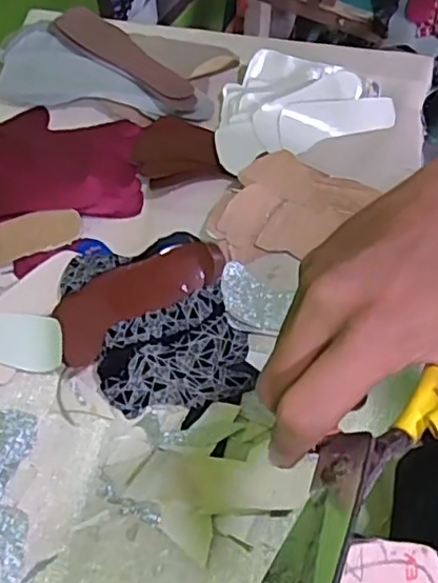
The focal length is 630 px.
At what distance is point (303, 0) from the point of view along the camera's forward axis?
1.153 m

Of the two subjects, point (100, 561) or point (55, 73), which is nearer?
point (100, 561)

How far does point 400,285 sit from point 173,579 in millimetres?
471

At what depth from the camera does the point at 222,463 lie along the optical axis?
65.6cm

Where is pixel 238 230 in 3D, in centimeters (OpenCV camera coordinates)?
(2.4, -7.5, 76.4)

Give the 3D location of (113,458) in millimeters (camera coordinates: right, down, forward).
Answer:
(-104, 164, 664)

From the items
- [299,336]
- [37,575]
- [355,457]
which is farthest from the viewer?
[37,575]

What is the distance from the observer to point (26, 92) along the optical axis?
0.857 metres

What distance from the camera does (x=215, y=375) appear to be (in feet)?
2.266

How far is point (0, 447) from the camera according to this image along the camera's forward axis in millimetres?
667

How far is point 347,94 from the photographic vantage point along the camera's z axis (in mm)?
841

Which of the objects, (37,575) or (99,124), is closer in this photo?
(37,575)

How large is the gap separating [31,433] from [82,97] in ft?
1.442

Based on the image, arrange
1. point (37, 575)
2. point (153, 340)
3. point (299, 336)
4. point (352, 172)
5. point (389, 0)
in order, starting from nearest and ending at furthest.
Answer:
point (299, 336) < point (37, 575) < point (153, 340) < point (352, 172) < point (389, 0)

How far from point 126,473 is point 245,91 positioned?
1.678 feet

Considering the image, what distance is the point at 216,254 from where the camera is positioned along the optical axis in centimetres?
70.6

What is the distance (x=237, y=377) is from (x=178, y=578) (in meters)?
0.194

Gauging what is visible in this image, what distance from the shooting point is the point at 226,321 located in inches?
28.22

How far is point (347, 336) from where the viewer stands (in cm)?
23.9

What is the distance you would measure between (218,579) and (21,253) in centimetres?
41.5

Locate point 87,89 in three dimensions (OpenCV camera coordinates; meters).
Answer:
(-0.176, -0.274, 0.848)

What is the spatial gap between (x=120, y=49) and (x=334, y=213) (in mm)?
388

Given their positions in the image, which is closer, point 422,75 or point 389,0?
point 422,75
